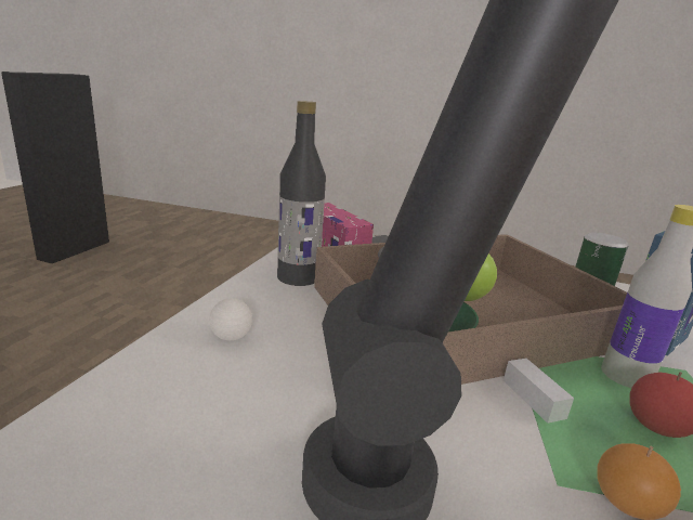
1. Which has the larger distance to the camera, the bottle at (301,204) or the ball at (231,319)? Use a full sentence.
Between the bottle at (301,204) and the ball at (231,319), the greater distance from the camera belongs to the bottle.
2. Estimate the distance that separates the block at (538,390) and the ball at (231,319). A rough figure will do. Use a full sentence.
The segment joining the block at (538,390) and the ball at (231,319) has a length of 38cm.
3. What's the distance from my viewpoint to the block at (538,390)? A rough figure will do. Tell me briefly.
The block at (538,390) appears at a camera distance of 53cm.
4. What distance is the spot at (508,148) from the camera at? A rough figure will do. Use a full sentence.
Along the camera's viewing axis, the spot at (508,148) is 28cm out.
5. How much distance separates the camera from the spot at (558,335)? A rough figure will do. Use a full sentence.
From the viewpoint of this photo, the spot at (558,335) is 60cm away.
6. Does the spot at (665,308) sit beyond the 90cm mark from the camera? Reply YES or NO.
NO
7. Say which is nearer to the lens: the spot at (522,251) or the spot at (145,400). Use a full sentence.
Between the spot at (522,251) and the spot at (145,400), the lens is nearest to the spot at (145,400).
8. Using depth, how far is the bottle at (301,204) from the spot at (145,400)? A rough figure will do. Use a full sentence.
distance from the bottle at (301,204) to the spot at (145,400) is roughly 37cm
